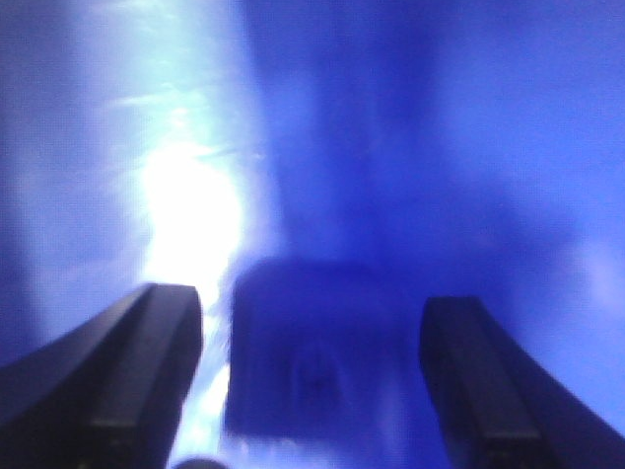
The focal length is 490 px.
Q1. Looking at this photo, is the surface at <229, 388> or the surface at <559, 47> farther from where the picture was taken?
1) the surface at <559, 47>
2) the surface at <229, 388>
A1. 1)

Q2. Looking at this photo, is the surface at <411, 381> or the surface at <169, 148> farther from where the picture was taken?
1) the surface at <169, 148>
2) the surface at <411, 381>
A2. 1)

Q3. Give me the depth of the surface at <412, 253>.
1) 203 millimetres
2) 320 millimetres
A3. 1)

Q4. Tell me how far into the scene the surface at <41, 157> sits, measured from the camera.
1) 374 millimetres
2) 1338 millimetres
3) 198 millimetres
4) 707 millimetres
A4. 3)

